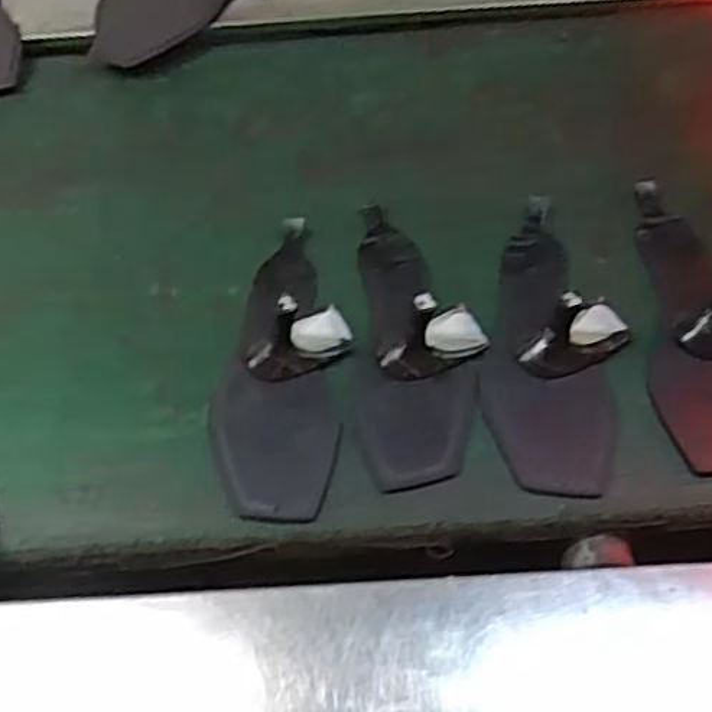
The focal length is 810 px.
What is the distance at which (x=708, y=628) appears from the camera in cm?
43.1

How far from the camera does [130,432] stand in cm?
56.7

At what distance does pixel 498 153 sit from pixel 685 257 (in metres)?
0.183

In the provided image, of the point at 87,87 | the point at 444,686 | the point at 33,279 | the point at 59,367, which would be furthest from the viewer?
the point at 87,87

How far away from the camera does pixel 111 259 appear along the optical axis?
0.678 metres

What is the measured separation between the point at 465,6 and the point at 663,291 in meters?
0.406

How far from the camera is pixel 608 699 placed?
0.411 metres

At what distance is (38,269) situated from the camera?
68.2 centimetres

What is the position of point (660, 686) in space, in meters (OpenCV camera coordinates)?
(0.162, 0.176, 0.417)

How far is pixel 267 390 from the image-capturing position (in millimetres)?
572

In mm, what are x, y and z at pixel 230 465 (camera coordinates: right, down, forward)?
(-82, 72, 537)

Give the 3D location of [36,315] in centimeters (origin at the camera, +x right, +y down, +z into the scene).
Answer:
(-24.7, -3.1, 64.7)

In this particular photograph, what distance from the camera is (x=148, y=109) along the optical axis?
31.25 inches

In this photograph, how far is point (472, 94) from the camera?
0.753 metres

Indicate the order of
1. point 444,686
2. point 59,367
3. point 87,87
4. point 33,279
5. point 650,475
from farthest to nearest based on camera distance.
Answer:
point 87,87 > point 33,279 > point 59,367 > point 650,475 > point 444,686

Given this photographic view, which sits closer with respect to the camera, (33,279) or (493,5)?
(33,279)

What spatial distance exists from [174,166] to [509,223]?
0.302 m

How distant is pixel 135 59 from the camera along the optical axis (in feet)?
2.690

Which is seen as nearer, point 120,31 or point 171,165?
point 171,165

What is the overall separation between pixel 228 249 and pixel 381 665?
36.2cm

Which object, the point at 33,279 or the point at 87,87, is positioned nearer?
the point at 33,279

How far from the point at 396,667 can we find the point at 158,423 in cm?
24.3

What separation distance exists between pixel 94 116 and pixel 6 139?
83mm
